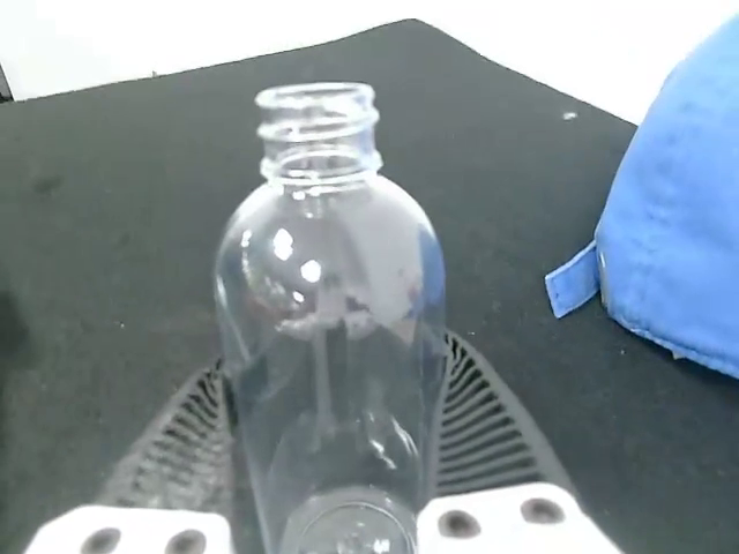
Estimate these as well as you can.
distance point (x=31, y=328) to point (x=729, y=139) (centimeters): 22.9
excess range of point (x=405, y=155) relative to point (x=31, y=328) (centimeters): 9.3
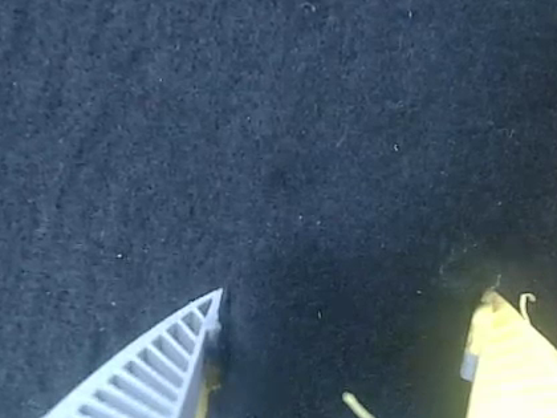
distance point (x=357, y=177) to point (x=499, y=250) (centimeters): 4.1
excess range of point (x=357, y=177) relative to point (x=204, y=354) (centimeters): 4.2
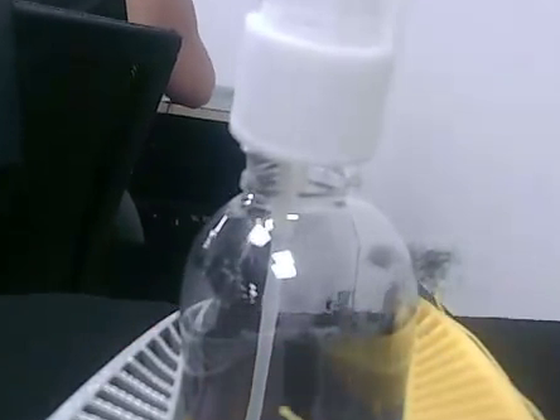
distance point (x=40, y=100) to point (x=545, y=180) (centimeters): 72.0
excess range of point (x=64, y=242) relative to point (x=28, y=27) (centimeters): 11.7
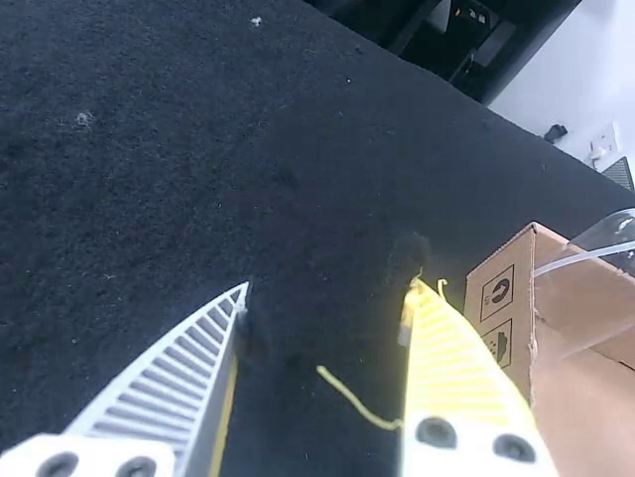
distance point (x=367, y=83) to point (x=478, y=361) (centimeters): 25.8
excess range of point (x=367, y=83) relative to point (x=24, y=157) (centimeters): 12.0
